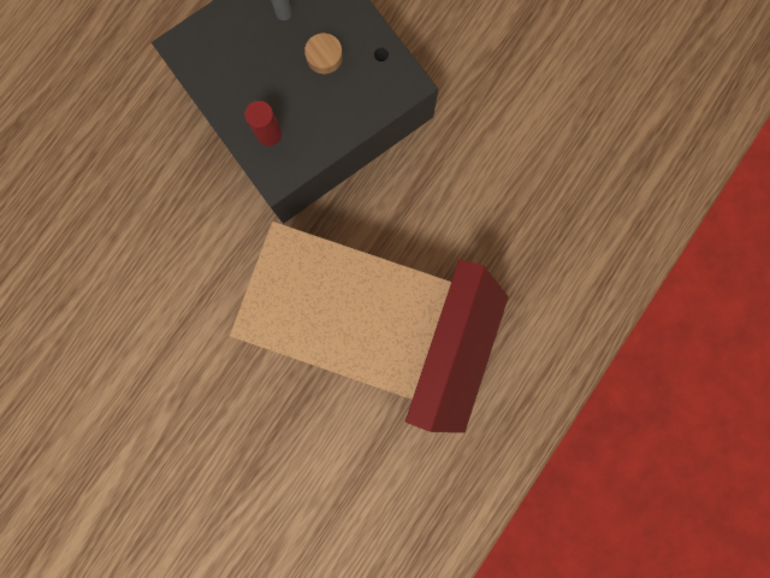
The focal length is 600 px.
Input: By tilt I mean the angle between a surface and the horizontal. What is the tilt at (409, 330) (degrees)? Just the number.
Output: 0
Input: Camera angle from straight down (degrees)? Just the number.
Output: 7
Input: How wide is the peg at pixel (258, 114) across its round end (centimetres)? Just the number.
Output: 1.5
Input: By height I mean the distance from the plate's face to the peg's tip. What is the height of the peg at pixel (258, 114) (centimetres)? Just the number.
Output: 2.8
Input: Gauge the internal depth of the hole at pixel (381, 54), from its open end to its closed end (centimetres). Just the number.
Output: 1.4
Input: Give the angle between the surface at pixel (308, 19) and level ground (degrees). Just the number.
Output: 0
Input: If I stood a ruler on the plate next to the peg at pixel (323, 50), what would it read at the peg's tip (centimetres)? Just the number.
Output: 0.7
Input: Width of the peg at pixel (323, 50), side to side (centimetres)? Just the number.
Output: 2.1
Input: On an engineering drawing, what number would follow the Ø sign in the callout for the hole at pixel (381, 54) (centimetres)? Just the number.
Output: 0.9
